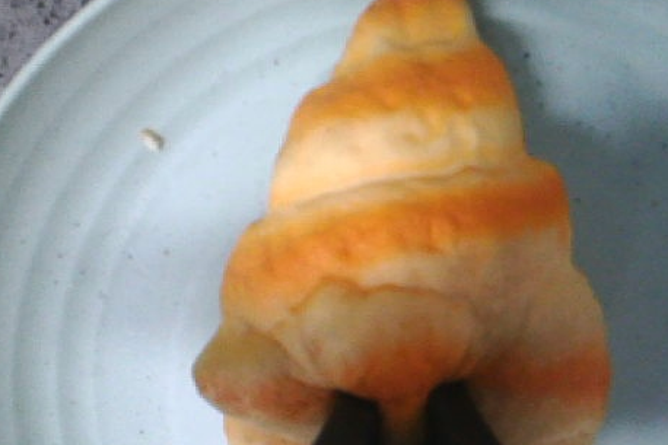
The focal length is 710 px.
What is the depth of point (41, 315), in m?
0.153
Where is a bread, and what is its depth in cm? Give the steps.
Position in the image: (403, 266)
Edges: (207, 399), (568, 213)
Size in pixels = sqrt((568 - 207)^2 + (399 - 213)^2) = 406 px
True size ≈ 7.1 cm
Distance from the camera = focal length * true size / size in pixels = 710 * 7.1 / 406 = 12.4 cm
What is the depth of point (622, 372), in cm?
15.9
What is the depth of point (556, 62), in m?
0.147
